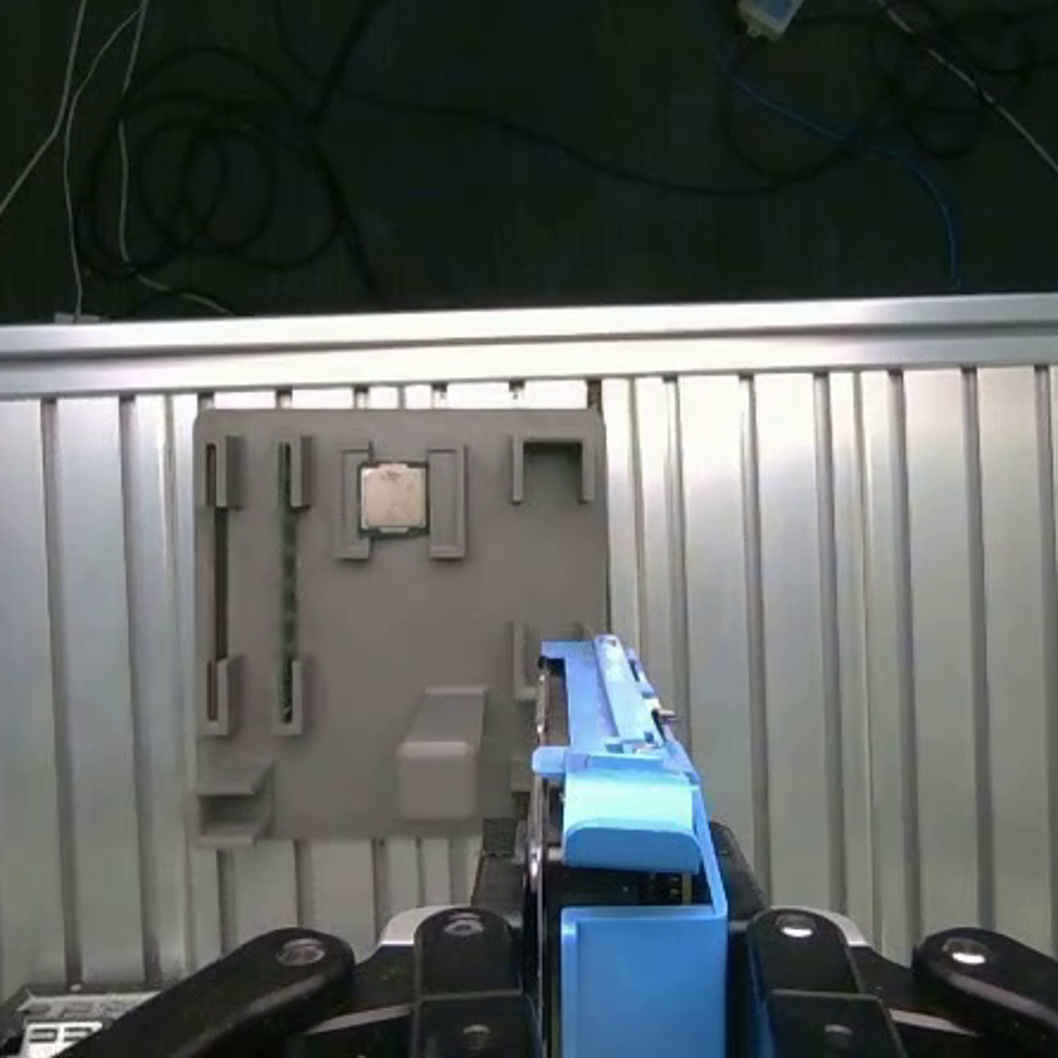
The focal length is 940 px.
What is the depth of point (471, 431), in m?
0.48
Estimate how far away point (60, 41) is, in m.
1.32
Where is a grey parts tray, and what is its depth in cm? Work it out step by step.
Location: (393, 559)
Endpoints: (400, 412), (400, 833)
Span in pixels = 833 - 412 = 421 px
True span: about 21.4 cm
Depth = focal length * true span / span in pixels = 940 * 21.4 / 421 = 47.8 cm
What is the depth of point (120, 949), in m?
0.48
